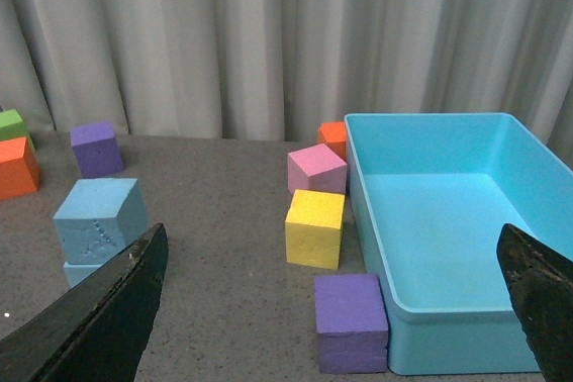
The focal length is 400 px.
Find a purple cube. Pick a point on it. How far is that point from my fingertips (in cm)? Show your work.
Where the fingertips would meet: pixel (323, 234), depth ≈ 10.0 cm
Purple cube: pixel (350, 310), depth ≈ 33.8 cm
Ahead = object depth − fingertip depth = 33.8 − 10.0 = 23.8 cm
Right of the fingertips ≈ 4.1 cm
Down from the fingertips ≈ 11.8 cm
Distance = √(ahead² + right² + down²) = √(23.8² + 4.1² + 11.8²) = 26.9 cm
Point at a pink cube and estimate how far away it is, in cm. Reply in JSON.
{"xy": [316, 169], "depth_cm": 51.3}
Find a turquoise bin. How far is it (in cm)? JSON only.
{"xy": [438, 180], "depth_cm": 60.0}
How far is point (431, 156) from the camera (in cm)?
60.4
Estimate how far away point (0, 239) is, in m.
0.498
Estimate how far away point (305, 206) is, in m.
0.451
